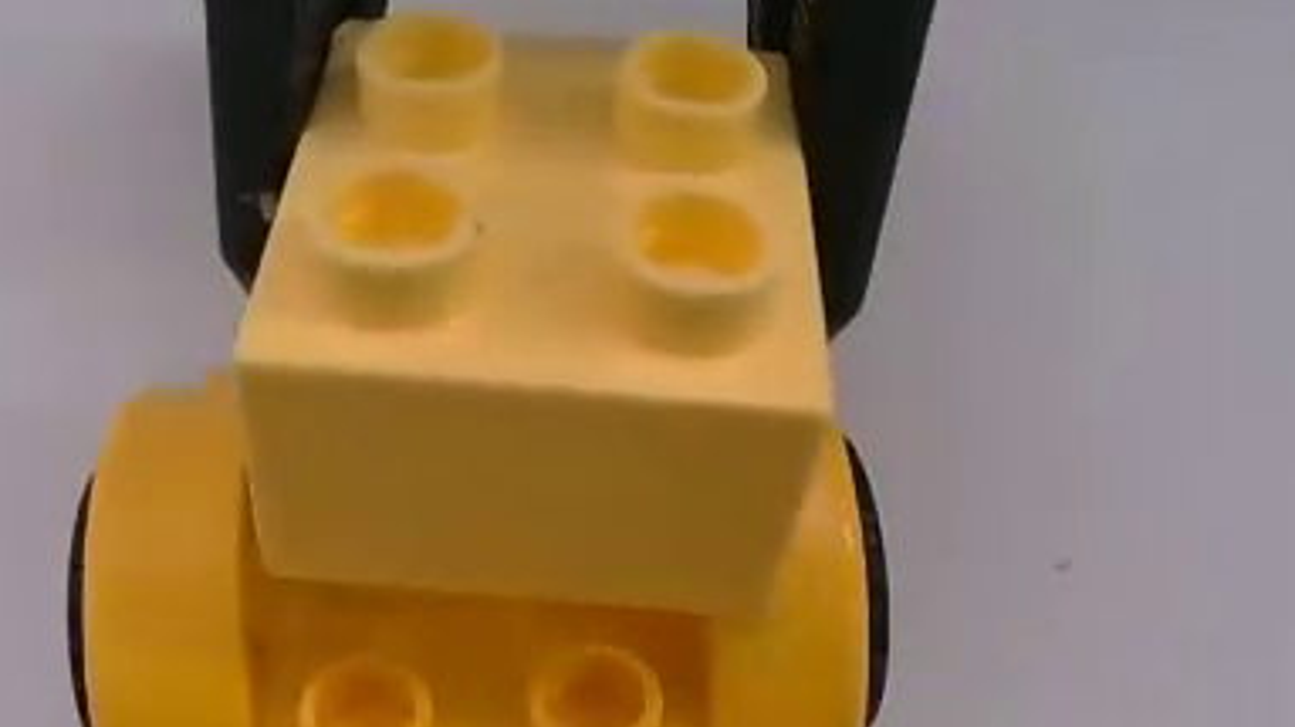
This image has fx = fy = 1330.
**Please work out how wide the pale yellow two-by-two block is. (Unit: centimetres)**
3.2 centimeters

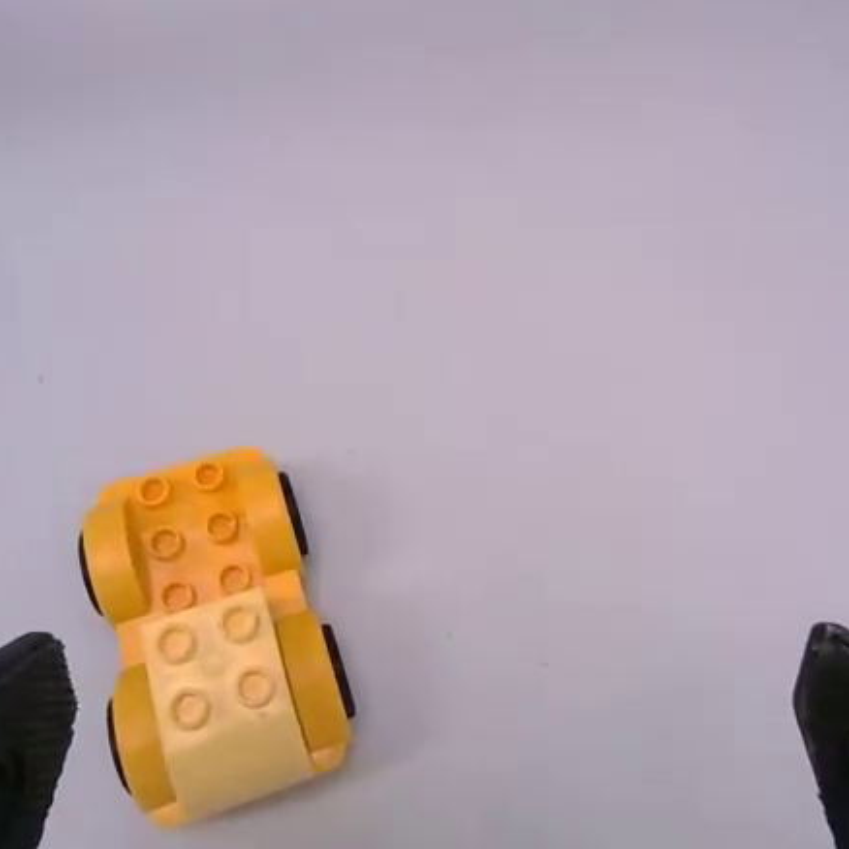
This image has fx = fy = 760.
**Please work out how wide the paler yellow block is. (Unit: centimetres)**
5.0 centimeters

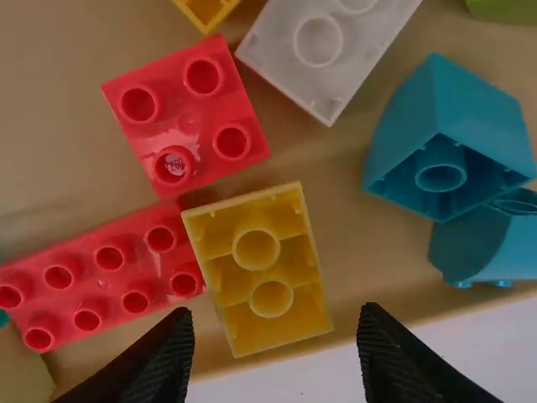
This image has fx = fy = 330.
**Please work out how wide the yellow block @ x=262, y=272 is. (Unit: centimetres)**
3.2 centimeters

